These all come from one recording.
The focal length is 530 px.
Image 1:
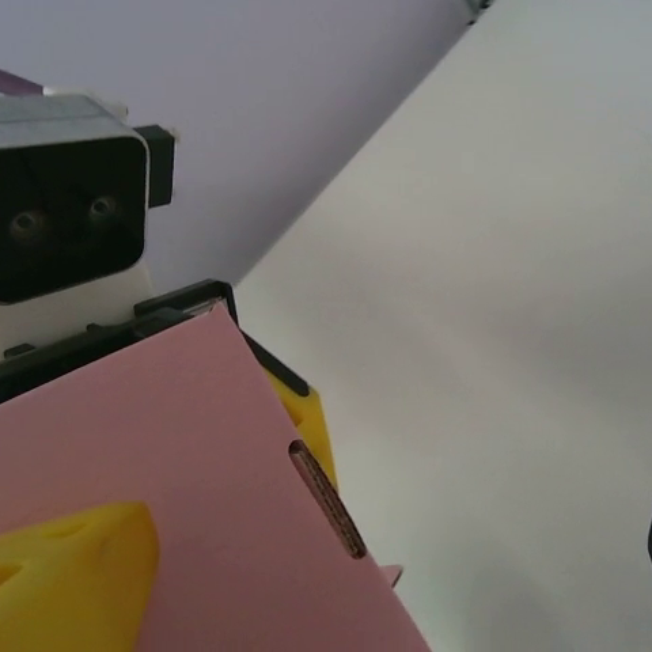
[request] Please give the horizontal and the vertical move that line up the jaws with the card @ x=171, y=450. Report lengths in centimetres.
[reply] left 4.4 / up 0.9
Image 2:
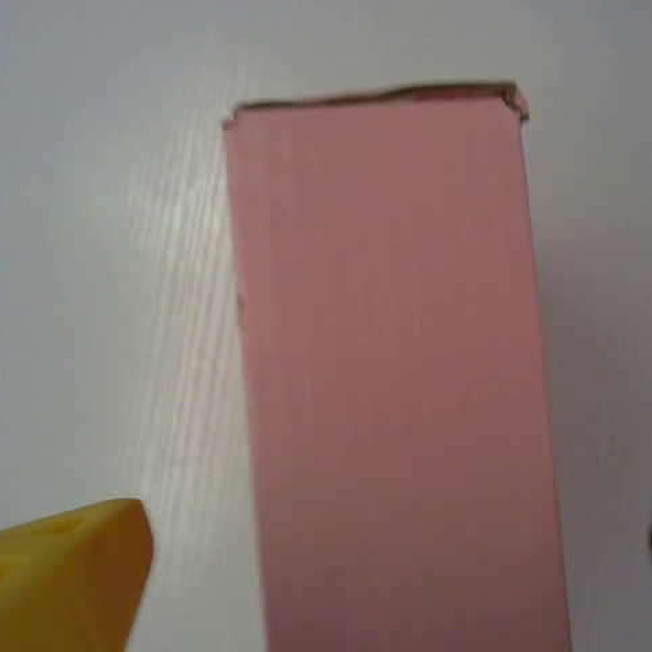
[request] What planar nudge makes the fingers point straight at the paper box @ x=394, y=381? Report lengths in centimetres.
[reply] left 0.2 / up 3.5
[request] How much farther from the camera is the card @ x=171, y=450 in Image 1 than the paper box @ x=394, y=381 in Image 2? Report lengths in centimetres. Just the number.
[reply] 2.7
